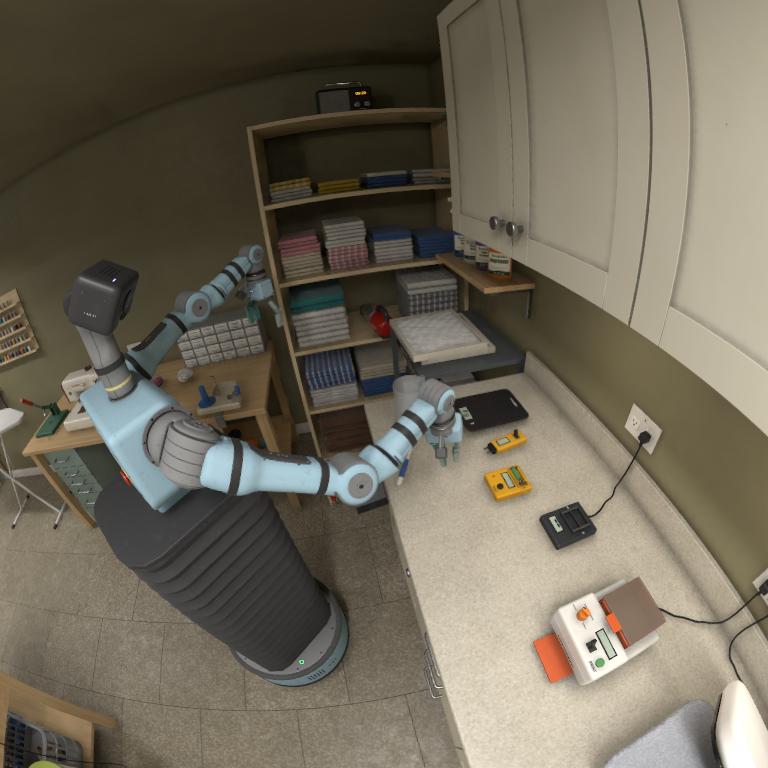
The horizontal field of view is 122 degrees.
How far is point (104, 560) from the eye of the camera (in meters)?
1.594

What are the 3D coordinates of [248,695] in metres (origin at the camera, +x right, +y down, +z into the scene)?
(-0.583, 1.340, 1.068)

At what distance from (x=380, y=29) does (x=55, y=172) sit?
1.888 metres

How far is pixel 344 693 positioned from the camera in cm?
109.9

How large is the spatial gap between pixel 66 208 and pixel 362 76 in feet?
5.927

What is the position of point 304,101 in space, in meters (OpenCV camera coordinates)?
(-0.401, -1.423, 1.402)

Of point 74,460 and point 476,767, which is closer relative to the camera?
point 476,767

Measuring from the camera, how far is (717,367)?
10.41 inches

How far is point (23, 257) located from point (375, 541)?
2.780 meters

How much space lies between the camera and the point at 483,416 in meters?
1.108

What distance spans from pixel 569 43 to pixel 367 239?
1655 mm

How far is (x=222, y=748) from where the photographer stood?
834 millimetres

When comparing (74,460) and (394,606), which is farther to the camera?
(74,460)

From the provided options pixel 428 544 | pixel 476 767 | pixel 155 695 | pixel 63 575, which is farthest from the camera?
pixel 63 575

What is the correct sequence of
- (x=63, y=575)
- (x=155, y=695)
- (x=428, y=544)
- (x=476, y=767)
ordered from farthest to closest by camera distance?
(x=63, y=575) → (x=155, y=695) → (x=428, y=544) → (x=476, y=767)

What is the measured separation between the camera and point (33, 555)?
4.968 ft

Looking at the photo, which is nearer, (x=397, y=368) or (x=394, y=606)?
(x=394, y=606)

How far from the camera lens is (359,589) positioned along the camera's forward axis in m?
1.527

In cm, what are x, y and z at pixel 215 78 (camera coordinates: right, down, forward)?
(-77.2, -139.9, 110.6)

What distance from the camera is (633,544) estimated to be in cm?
67.2

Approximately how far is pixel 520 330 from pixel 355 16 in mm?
1330

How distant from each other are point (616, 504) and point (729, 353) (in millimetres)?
688

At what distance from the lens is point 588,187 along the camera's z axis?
1.326 feet
